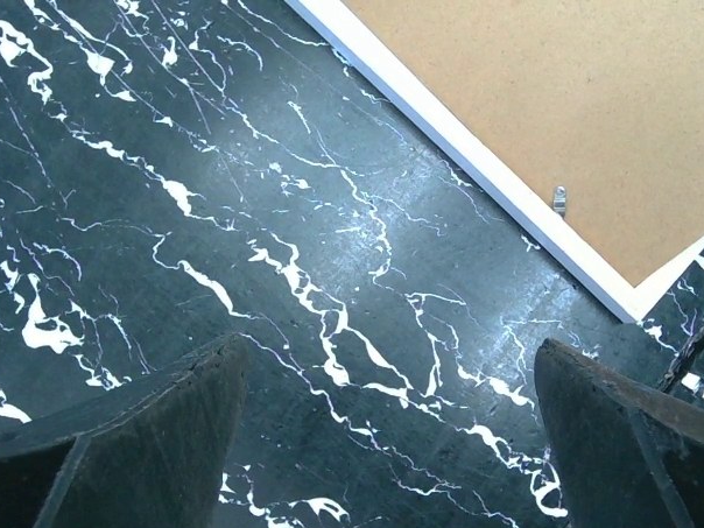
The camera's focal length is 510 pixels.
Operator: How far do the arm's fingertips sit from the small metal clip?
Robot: My estimate: 232 millimetres.
